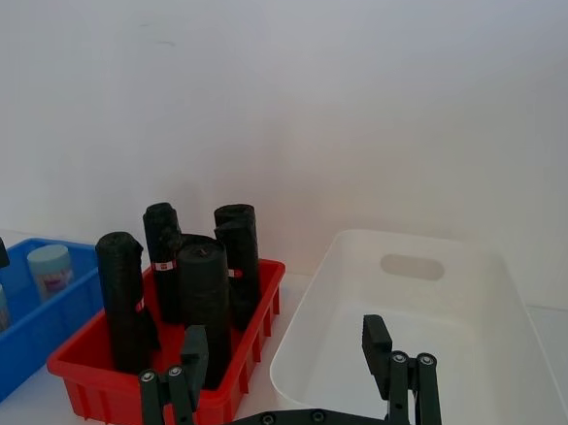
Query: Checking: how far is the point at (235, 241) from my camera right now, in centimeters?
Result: 43.5 cm.
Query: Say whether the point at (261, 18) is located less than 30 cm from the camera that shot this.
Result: No.
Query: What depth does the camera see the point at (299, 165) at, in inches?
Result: 22.2 in.
